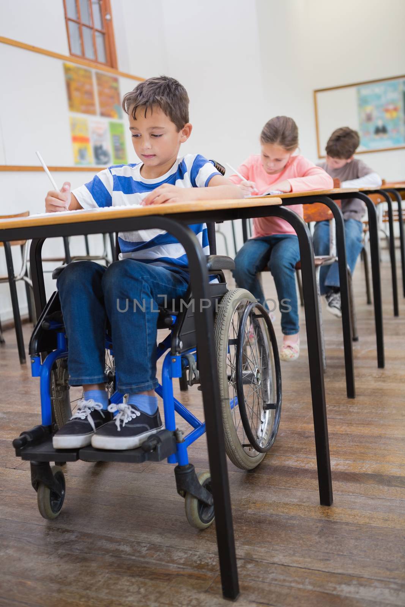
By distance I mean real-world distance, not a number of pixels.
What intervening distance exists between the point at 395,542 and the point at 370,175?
2.36m

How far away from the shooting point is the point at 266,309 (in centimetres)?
147

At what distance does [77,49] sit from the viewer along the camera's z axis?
4977 mm

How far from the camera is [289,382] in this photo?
2.11 meters

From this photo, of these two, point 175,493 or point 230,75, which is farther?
point 230,75

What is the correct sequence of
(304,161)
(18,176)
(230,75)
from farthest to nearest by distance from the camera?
(230,75), (18,176), (304,161)

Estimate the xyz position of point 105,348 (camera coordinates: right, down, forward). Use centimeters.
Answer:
(-21, 10, 121)

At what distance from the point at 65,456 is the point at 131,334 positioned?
256mm

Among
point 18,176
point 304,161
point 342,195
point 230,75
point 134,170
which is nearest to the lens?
point 134,170

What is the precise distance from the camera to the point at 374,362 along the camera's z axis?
2.23m

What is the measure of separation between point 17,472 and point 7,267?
1507mm

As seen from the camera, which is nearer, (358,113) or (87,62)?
(87,62)

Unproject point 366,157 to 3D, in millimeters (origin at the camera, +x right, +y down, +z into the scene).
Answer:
(2088, -1863, 7211)

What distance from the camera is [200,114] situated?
20.0 feet

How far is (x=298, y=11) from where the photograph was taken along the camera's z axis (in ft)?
22.1

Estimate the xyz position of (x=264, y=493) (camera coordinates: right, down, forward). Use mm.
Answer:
(137, 421, 1254)

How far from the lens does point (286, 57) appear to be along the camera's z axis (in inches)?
251

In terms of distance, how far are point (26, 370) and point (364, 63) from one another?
610 centimetres

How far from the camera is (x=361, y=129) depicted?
715 cm

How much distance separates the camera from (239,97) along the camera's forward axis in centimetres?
591

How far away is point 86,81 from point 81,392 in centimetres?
340

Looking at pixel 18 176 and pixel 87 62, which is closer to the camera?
pixel 18 176

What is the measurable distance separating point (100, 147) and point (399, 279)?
8.97 feet
